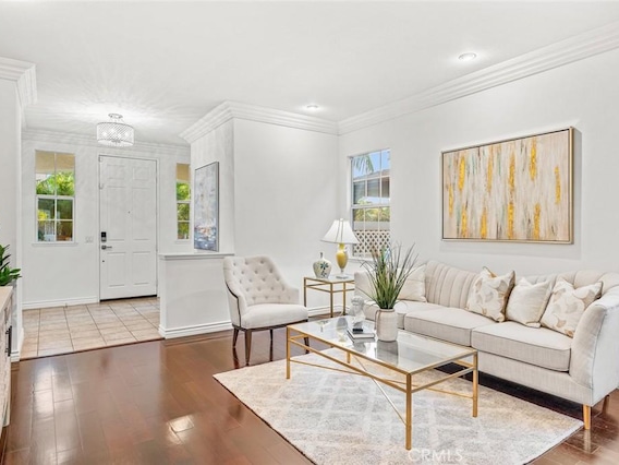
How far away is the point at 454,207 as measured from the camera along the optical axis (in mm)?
4172

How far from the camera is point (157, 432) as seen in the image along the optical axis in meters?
2.41

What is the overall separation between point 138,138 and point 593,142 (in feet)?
19.6

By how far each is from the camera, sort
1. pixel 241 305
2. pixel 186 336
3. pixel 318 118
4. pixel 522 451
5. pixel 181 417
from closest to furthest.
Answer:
1. pixel 522 451
2. pixel 181 417
3. pixel 241 305
4. pixel 186 336
5. pixel 318 118

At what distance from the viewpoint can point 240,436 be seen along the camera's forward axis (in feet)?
7.79

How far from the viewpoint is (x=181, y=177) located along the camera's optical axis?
7.28m

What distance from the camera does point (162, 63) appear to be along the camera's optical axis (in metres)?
3.62

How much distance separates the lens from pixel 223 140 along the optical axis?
16.7 ft

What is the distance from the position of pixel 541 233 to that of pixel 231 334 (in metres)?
3.21

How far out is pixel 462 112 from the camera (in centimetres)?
412

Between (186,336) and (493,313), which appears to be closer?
(493,313)

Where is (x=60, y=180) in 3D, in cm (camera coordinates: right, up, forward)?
(-379, 79, 631)

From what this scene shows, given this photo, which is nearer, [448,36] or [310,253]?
[448,36]

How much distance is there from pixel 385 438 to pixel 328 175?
3875mm

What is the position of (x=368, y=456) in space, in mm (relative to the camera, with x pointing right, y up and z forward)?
(303, -1142, 2125)

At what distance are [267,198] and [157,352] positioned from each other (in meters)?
2.16

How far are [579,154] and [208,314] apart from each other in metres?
3.89

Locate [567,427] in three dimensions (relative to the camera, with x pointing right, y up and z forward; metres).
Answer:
(1.50, -1.13, 2.42)

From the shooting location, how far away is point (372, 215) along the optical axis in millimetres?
5321

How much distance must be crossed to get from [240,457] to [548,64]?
365cm

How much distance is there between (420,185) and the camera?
4581 millimetres

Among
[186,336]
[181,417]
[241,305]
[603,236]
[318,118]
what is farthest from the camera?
[318,118]
